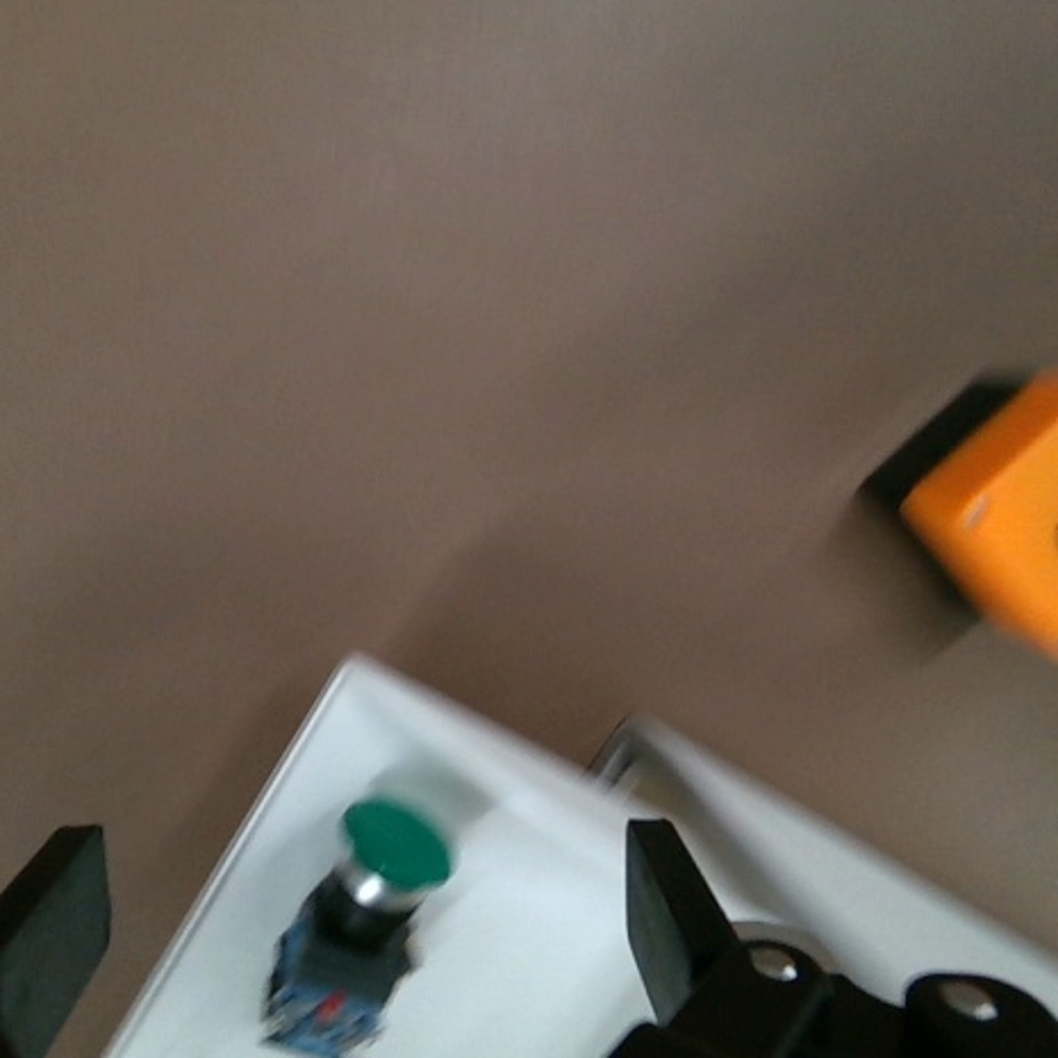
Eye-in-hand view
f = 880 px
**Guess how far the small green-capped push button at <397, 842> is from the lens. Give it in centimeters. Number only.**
27.9

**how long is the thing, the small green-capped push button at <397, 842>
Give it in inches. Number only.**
1.5

